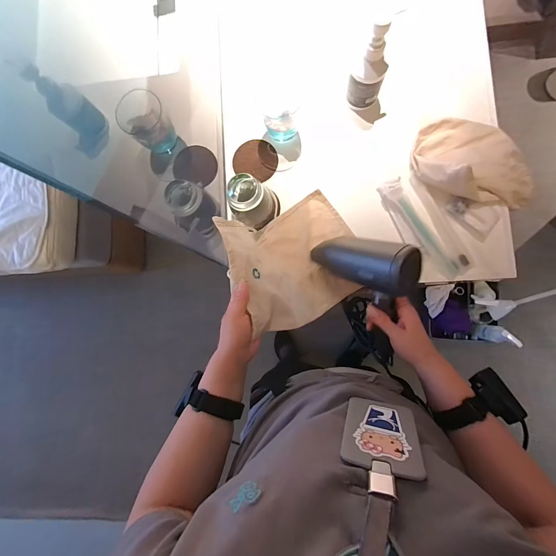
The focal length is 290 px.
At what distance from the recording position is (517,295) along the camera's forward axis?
51.69 inches

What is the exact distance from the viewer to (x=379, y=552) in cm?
18.2

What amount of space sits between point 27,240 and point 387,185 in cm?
108.9

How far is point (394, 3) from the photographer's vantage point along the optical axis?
2.078 feet

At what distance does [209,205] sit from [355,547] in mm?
549

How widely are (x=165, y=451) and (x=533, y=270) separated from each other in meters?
1.557

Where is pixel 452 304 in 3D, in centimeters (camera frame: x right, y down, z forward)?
(67.1, 10.1, 110.3)

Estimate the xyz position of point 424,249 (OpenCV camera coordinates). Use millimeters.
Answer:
(277, -55, 543)

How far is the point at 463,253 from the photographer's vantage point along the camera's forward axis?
54.0 cm

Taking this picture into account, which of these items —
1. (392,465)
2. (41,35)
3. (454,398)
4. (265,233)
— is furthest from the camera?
(41,35)

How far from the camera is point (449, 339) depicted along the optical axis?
1.123 meters

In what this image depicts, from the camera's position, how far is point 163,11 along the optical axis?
76.1cm

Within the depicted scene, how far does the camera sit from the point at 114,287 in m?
1.284

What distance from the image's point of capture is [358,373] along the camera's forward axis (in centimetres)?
43.5

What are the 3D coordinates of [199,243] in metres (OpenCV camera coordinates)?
(-0.159, -0.069, 0.585)

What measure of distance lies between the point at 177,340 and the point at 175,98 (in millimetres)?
1184

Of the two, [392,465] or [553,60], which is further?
[553,60]

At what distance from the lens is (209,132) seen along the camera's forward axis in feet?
2.026

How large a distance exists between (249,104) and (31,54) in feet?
2.047

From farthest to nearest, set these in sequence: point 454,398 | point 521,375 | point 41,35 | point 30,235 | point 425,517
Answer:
point 521,375, point 30,235, point 41,35, point 454,398, point 425,517

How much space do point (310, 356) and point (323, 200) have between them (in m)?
0.852

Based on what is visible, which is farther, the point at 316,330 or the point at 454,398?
the point at 316,330

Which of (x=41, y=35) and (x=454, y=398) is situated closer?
(x=454, y=398)
